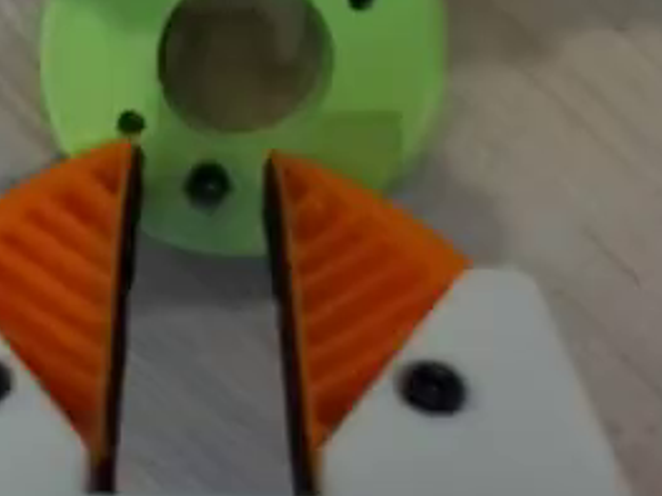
Q1. Relative to the spot at 114,13, how far back does the spot at 549,3 sit? Measure in centimetres. Number only.
A1. 3.7

Q2. ok so the spot at 565,107 and the spot at 3,472, which one is further away from the camera in this shot
A2. spot at 565,107

Q3. I need to know which is nearer the camera, the spot at 612,250 or the spot at 217,59.
A3. spot at 217,59

Q4. Say the depth of the spot at 132,11. Measure in centimetres. Number only.
A4. 19.3

Q5. What is the Euclidean distance between the spot at 132,11 and the spot at 114,13? Measure in centimetres. Number only.
A5. 0.4

